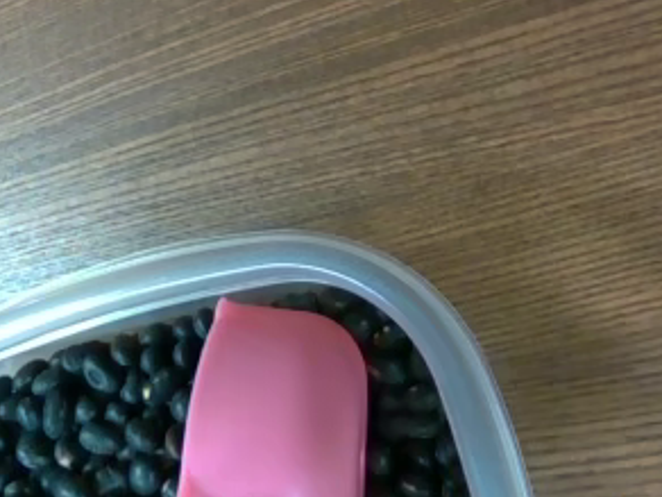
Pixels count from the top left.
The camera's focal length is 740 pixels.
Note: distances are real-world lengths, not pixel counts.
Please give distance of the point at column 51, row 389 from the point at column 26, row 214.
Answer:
89 mm
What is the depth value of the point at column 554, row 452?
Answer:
214 mm
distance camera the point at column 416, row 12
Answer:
221 mm
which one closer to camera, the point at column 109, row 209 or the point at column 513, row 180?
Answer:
the point at column 513, row 180
